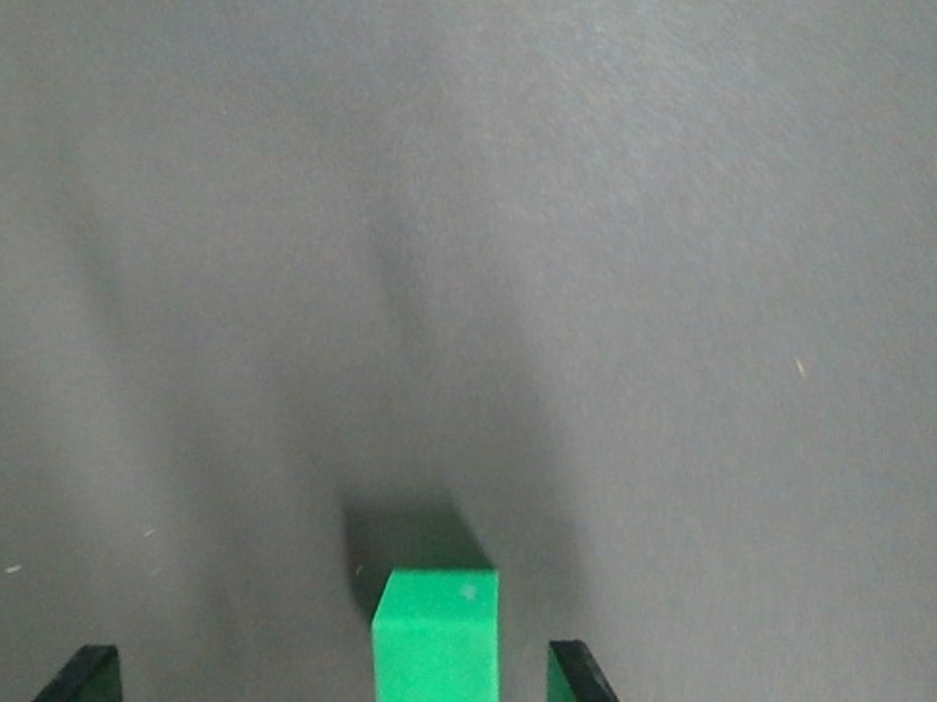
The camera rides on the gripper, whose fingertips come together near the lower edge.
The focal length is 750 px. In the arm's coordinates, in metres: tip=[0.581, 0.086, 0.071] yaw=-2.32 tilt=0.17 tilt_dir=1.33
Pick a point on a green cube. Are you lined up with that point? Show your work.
Green cube: pixel (436, 623)
Going straight down, the gripper lands at: (380, 582)
Error right in the image: about 0.018 m
Error up in the image: about -0.004 m
Image right, in the arm's axes = (cos(yaw), sin(yaw)) = (cos(-2.32), sin(-2.32)) = (-0.681, -0.732)
Image up, in the arm's axes = (-sin(yaw), cos(yaw)) = (0.732, -0.681)
Move = error right * image right + error up * image up = 0.018 * (-0.681, -0.732) + (-0.004) * (0.732, -0.681) = (-0.015, -0.010) m
Goal = tip + move = (0.581, 0.086) + (-0.015, -0.010) = (0.566, 0.076) m
Distance to move = sqrt((-0.015)^2 + (-0.010)^2) = 0.018 m
Lined up (within 0.02 m)? 0.018 < 0.02, so yes
